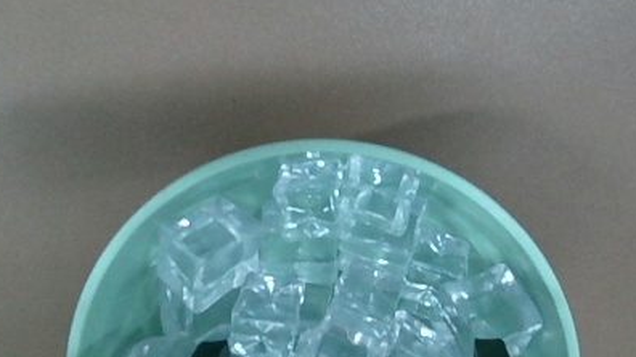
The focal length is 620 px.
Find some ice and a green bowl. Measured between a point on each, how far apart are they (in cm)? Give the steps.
Ice: pixel (207, 250), depth ≈ 17.4 cm
Green bowl: pixel (116, 315), depth ≈ 16.9 cm
Offset across the image ≈ 2.9 cm
Depth offset = 17.4 - 16.9 = 0.5 cm
Distance = sqrt(offset across the image^2 + depth offset^2) = sqrt(2.9^2 + 0.5^2) = 2.9 cm
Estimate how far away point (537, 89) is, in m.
0.204
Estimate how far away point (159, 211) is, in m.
0.160
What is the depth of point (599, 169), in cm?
20.8
